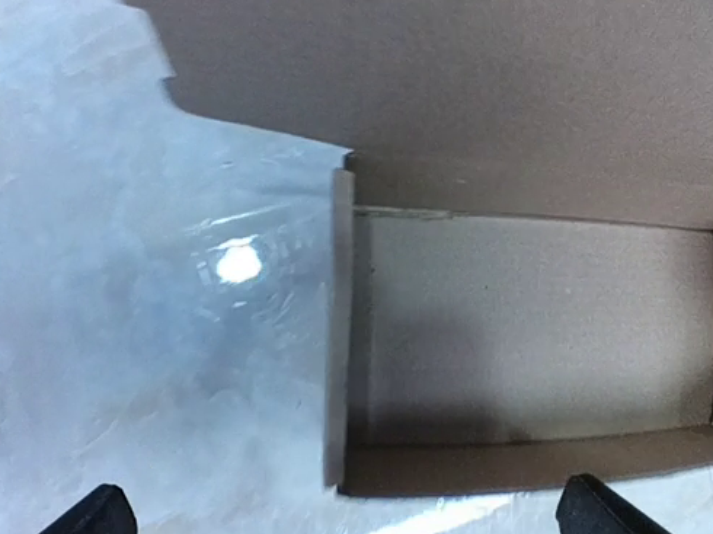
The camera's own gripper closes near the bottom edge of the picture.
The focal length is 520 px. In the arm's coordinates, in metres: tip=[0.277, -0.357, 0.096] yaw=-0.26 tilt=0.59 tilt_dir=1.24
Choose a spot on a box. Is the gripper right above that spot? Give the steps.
Box: at (537, 328)
Where the gripper would land: (331, 432)
Gap right in the image ~ 0.082 m
Gap up in the image ~ 0.035 m
Image right, in the arm's axes = (cos(yaw), sin(yaw)) = (cos(-0.26), sin(-0.26)) = (0.966, -0.257)
Image up, in the arm's axes = (-sin(yaw), cos(yaw)) = (0.257, 0.966)
Move = gap right * image right + gap up * image up = 0.082 * (0.966, -0.257) + 0.035 * (0.257, 0.966) = (0.088, 0.013) m
Target = tip + move = (0.277, -0.357) + (0.088, 0.013) = (0.365, -0.344) m
Distance to move = sqrt(0.088**2 + 0.013**2) = 0.089 m
Lined up (within 0.02 m)? 0.089 >= 0.02, so no
